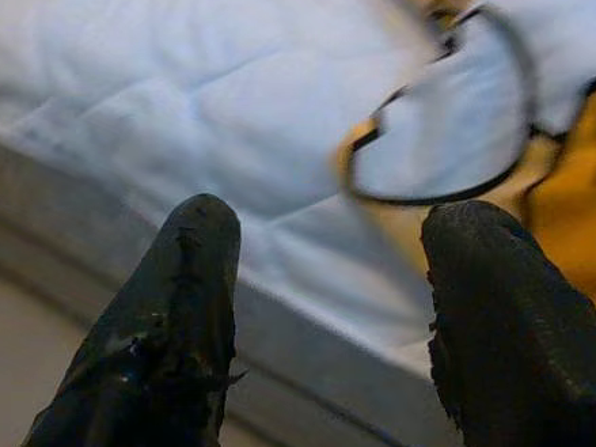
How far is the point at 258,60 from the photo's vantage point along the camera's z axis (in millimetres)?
391

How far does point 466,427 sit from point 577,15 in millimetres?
259

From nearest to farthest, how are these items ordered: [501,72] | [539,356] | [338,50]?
[539,356]
[501,72]
[338,50]

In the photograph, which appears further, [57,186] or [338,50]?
[57,186]

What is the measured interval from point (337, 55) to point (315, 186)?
98 millimetres

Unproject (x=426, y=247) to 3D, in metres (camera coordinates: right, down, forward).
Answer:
(0.025, 0.004, 0.104)

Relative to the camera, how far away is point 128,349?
0.204 feet

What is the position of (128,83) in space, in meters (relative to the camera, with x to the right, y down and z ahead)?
(-0.132, -0.109, 0.419)

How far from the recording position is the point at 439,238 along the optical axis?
0.098 m

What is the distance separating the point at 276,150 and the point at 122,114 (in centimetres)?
13.8

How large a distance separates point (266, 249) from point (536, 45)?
0.212 meters

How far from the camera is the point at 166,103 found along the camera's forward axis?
403 mm

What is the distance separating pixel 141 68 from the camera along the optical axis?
418 millimetres

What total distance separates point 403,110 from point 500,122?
5.4cm

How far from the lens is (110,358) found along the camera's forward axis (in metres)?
0.062

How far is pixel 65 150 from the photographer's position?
18.09 inches

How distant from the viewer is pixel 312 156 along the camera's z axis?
1.151 ft

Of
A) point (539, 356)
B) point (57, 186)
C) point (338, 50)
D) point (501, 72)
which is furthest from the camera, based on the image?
point (57, 186)

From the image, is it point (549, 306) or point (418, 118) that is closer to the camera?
point (549, 306)

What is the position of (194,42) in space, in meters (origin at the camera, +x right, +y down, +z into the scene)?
(-0.080, -0.141, 0.415)

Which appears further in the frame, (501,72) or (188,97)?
(188,97)

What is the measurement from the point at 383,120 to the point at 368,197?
46mm

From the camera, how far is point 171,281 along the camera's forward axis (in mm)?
72
